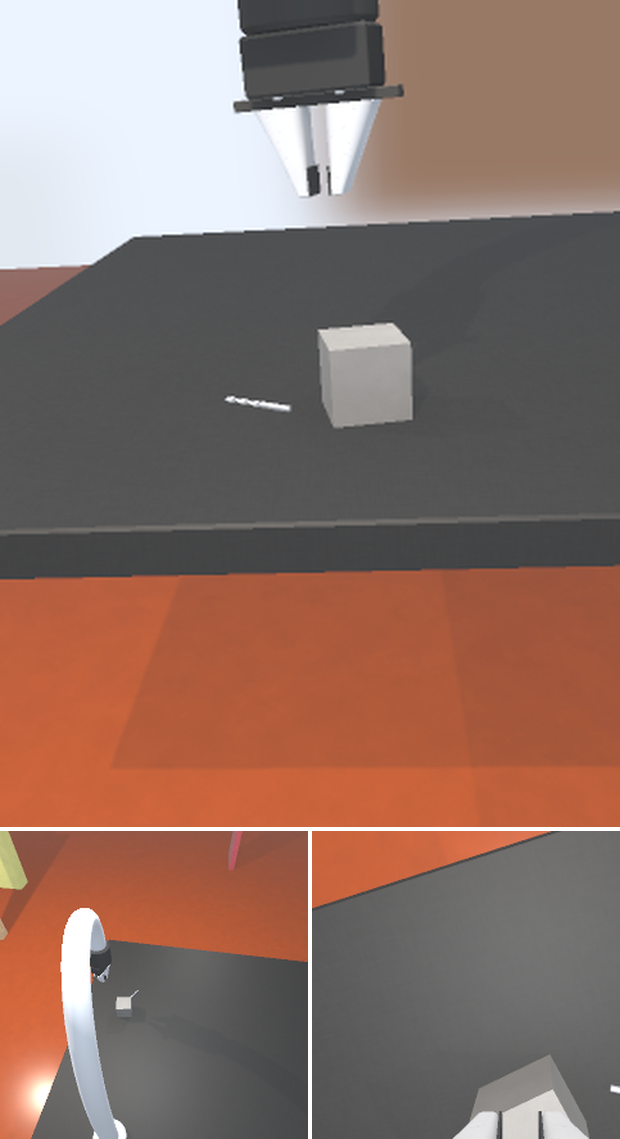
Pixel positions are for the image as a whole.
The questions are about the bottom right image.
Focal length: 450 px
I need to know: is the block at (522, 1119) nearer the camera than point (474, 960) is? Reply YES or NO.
YES.

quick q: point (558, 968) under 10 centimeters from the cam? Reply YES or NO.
NO.

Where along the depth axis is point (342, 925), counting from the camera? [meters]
Roughly 0.288 meters.

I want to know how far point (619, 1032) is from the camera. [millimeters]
About 275 millimeters.

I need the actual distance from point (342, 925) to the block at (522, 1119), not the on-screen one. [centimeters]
~15.8 centimeters

